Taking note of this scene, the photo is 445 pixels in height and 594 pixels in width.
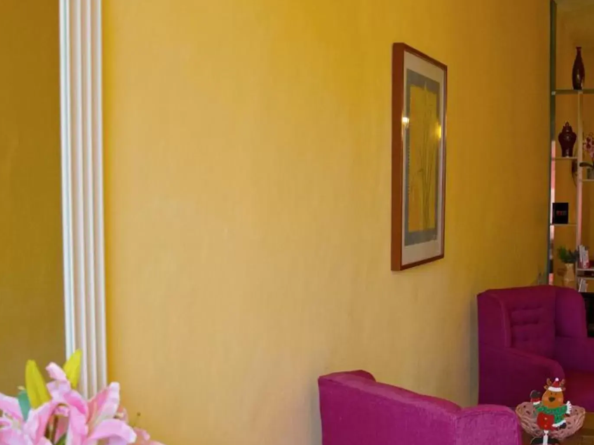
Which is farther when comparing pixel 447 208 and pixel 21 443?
pixel 447 208

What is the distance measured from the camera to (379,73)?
11.8 feet

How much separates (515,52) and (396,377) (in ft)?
11.0

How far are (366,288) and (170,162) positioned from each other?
1441 millimetres

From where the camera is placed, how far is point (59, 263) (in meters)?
1.85

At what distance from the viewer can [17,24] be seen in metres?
1.77

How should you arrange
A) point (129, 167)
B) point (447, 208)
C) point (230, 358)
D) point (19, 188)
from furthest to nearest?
point (447, 208) → point (230, 358) → point (129, 167) → point (19, 188)

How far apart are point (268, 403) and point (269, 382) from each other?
0.22ft

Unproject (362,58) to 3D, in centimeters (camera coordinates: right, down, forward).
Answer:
(25, -61, 343)

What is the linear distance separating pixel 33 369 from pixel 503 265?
192 inches

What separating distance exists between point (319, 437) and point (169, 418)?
0.97 meters

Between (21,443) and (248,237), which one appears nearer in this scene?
(21,443)

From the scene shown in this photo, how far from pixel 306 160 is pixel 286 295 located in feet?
1.48

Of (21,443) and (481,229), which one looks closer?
(21,443)

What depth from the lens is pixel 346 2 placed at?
3.26 metres

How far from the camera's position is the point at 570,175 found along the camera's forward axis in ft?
30.7

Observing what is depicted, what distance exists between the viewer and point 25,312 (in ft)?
5.79

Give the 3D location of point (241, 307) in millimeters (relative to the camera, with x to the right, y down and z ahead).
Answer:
(-154, 243, 2591)

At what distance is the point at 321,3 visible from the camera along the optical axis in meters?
3.06

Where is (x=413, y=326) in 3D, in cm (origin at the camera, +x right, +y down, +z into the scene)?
(53, 48, 408)

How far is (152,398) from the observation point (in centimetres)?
219

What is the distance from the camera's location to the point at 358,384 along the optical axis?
9.23 ft

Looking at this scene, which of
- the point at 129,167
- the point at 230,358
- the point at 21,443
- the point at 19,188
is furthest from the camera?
the point at 230,358
